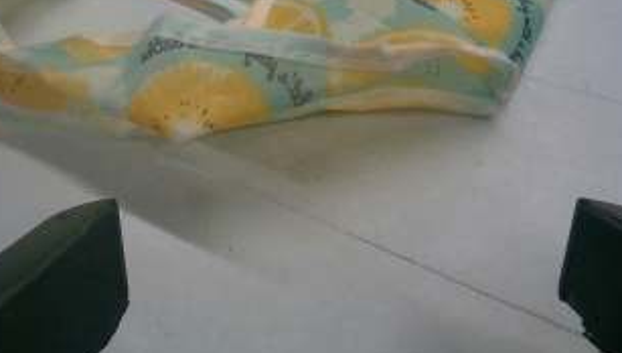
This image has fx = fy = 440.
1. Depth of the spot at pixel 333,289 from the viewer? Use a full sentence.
The camera sees the spot at pixel 333,289 at a depth of 0.141 metres.
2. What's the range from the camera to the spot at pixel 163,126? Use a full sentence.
Relative to the camera, the spot at pixel 163,126 sits at a depth of 0.121 metres.
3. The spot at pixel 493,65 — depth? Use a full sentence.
The z-distance from the camera to the spot at pixel 493,65 is 0.156 metres.
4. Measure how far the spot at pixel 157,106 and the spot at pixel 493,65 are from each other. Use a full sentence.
Measured in 3D, the distance from the spot at pixel 157,106 to the spot at pixel 493,65 is 0.113 metres.
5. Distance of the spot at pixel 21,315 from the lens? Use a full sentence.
In camera coordinates, the spot at pixel 21,315 has a depth of 0.059 metres.
